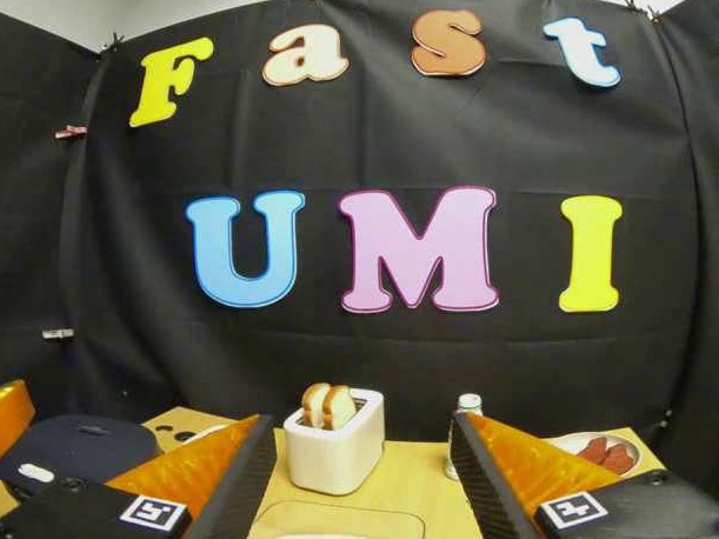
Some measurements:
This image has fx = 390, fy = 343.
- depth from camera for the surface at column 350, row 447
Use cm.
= 54.5
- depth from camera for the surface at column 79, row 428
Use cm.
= 37.6
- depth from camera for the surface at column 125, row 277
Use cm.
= 85.4
